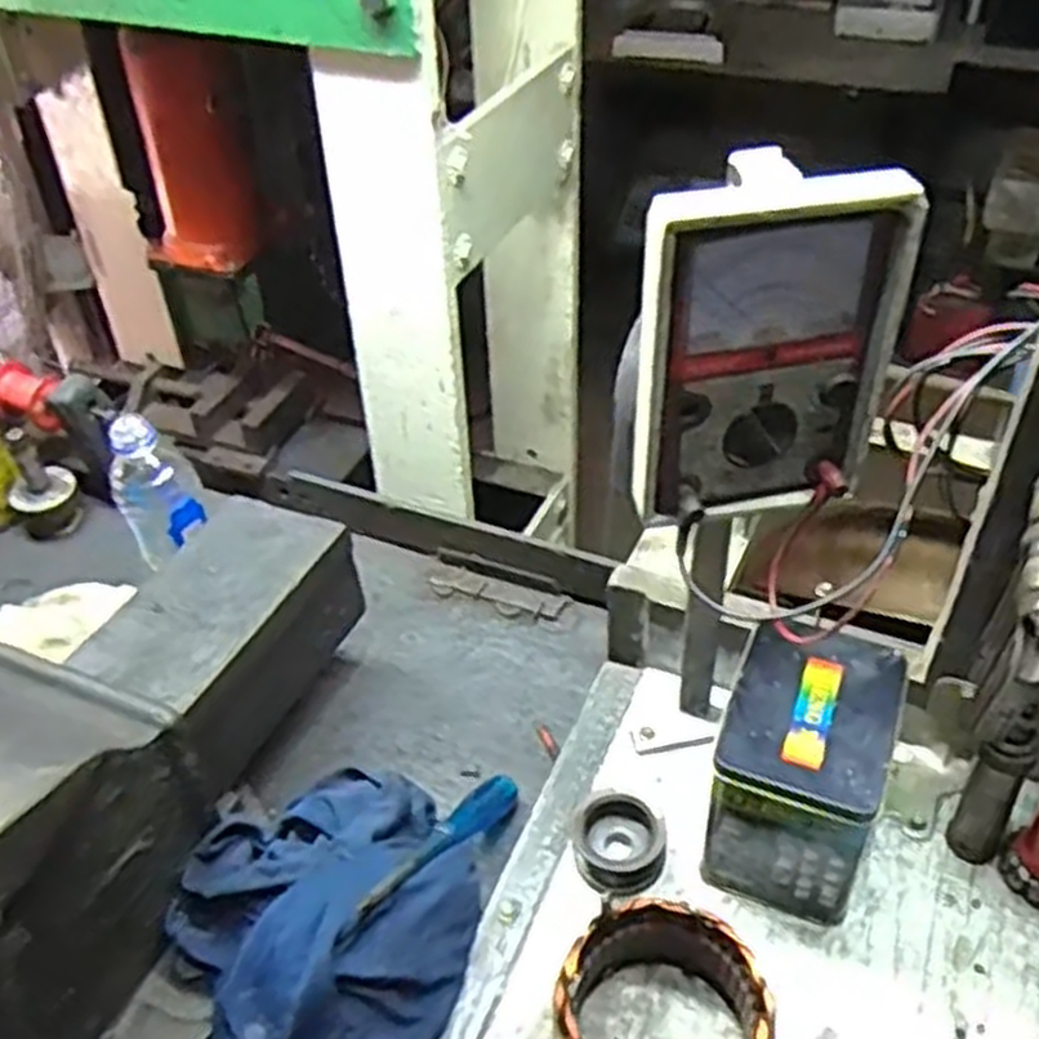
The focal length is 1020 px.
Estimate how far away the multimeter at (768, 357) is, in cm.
50.8
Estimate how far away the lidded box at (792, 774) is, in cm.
63.6
